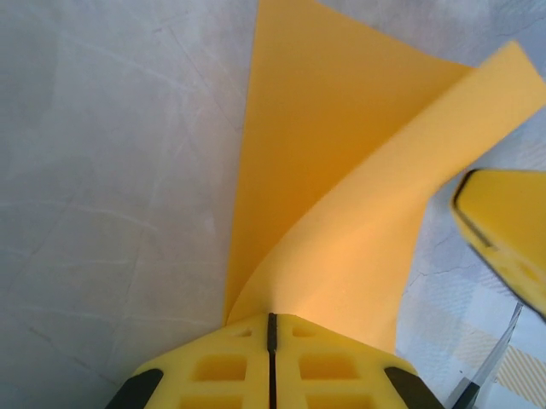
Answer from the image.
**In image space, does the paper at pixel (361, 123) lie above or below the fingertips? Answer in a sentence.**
In the photo, the paper at pixel (361, 123) is above the fingertips.

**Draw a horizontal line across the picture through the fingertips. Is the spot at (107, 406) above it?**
No.

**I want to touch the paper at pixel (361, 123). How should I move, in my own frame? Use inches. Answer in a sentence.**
In gripper coordinates, the offset from the fingertips to the paper at pixel (361, 123) is 1.0 in right, 2.1 in up and 0.9 in forward.

